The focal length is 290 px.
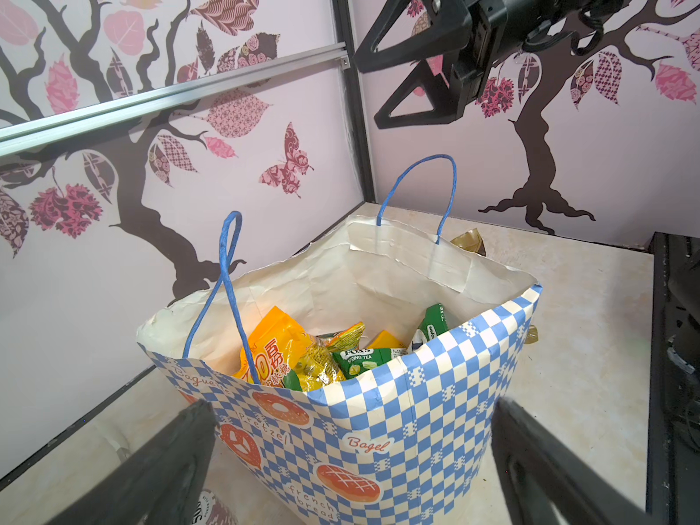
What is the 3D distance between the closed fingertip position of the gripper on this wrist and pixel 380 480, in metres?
0.158

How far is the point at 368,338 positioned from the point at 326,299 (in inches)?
3.69

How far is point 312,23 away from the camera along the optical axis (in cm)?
72.2

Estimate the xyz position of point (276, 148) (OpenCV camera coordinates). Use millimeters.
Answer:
(-190, -278, 753)

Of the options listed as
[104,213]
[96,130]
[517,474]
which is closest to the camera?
[517,474]

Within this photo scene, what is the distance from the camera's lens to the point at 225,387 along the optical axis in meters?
0.214

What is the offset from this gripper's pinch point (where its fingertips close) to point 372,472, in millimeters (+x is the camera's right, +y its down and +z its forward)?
(17, 90, 116)

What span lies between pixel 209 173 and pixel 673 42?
33.91 inches

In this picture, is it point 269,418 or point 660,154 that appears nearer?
point 269,418

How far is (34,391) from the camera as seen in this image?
1.636 ft

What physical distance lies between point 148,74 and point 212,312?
1.521ft

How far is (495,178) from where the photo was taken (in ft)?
2.459

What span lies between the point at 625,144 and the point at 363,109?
0.630 metres

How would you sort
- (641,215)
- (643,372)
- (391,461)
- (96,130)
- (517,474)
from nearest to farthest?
1. (517,474)
2. (391,461)
3. (643,372)
4. (96,130)
5. (641,215)

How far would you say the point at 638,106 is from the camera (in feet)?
1.716

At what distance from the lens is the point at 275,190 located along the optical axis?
780mm

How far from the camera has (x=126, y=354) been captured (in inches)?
23.22

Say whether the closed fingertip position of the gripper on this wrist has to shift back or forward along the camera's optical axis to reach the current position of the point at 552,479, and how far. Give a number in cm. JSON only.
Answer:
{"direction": "back", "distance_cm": 2.7}

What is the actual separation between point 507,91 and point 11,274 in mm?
957

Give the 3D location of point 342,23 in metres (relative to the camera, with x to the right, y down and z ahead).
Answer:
(-0.020, -0.604, 0.768)

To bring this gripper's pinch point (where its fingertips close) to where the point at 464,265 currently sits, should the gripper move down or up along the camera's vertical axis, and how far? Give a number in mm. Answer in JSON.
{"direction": "up", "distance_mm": 45}

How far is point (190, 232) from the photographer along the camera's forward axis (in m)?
0.636

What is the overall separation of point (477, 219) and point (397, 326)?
0.557 metres

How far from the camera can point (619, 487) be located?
32.7 centimetres

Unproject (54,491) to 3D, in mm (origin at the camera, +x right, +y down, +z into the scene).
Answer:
(-433, 313, 444)

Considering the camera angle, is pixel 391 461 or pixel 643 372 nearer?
pixel 391 461

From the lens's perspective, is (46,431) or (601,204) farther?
(601,204)
